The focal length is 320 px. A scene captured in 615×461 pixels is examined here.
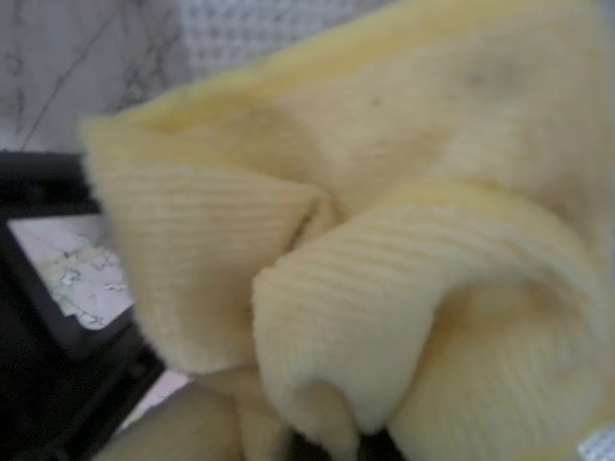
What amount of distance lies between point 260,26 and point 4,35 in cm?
10.0

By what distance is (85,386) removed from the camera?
3.08 inches

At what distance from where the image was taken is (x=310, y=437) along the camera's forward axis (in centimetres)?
7.0

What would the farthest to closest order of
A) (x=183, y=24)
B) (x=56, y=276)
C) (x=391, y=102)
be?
(x=56, y=276)
(x=183, y=24)
(x=391, y=102)

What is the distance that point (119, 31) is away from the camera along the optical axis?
91mm

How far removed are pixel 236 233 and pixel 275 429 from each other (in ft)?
0.141

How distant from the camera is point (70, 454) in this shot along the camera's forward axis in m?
0.074

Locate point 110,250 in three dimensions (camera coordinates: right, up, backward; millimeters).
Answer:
(-80, -7, -141)

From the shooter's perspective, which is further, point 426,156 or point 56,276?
point 56,276

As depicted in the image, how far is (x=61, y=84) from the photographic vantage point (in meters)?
0.110

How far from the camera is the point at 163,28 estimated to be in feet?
0.275

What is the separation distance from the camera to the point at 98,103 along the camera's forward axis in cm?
10.7

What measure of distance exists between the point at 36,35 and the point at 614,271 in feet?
0.547

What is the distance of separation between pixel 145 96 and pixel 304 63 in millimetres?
61

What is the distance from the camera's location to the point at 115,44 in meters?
0.094

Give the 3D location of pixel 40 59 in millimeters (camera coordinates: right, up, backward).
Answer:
(-85, 52, -110)

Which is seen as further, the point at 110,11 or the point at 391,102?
the point at 110,11
